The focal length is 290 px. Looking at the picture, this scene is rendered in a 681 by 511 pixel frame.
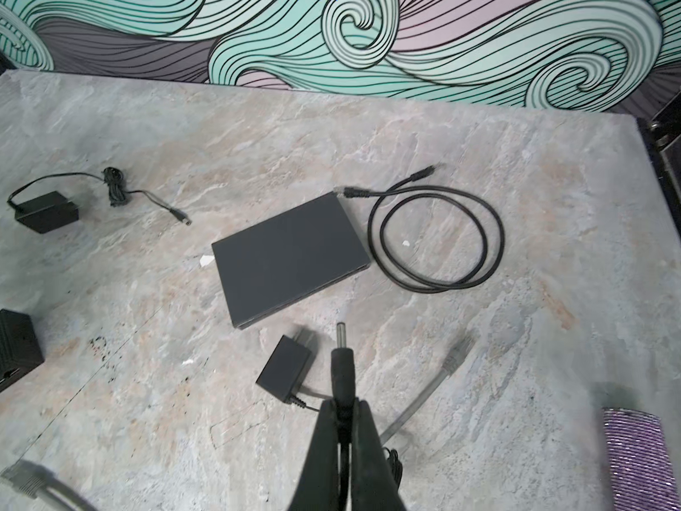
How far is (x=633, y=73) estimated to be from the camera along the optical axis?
0.394 m

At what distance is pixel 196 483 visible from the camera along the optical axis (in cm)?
26.4

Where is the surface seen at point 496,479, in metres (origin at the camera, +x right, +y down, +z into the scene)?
(0.136, 0.182, 0.250)

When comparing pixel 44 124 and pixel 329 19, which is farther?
pixel 44 124

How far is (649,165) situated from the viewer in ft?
1.246

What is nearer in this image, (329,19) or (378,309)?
(378,309)

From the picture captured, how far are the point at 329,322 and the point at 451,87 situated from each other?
15.92 inches

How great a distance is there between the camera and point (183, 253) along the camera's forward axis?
36.7 cm

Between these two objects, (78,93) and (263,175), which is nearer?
(263,175)

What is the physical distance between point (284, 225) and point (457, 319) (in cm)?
22.0

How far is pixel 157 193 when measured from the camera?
41.2cm

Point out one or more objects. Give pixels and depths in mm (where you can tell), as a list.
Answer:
- coiled black cable (437, 239)
- black barrel plug (343, 367): 94 mm
- flat dark-grey box (291, 256): 326 mm

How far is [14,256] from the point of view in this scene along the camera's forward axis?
14.99 inches

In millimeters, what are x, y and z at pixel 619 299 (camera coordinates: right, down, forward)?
(303, 45, 308)

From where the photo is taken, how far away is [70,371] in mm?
314

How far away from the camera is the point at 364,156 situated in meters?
0.419

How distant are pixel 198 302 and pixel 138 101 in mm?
393

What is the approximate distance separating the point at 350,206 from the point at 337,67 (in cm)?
25.0
